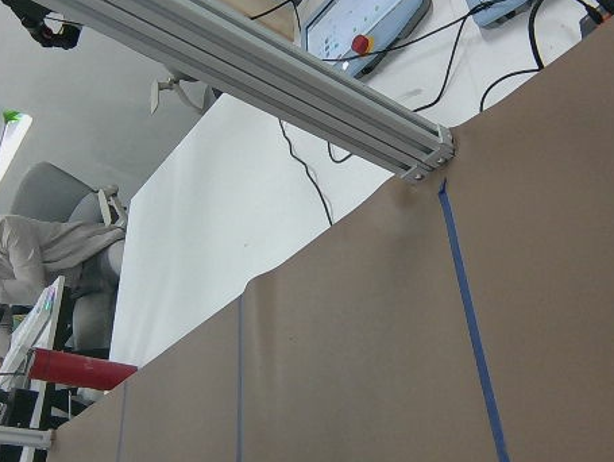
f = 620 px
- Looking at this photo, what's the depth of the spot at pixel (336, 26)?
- ~109.9cm
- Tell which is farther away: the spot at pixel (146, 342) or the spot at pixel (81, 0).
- the spot at pixel (146, 342)
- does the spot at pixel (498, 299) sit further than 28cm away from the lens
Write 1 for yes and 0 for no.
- 1
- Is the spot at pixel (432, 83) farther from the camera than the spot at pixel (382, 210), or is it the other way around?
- the spot at pixel (432, 83)
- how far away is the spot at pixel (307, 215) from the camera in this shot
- ~104.9cm
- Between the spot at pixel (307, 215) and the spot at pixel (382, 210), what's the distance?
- ~34.6cm
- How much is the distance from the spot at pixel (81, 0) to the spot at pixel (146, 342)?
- ~108.5cm
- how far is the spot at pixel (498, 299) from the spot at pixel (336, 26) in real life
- ~70.7cm
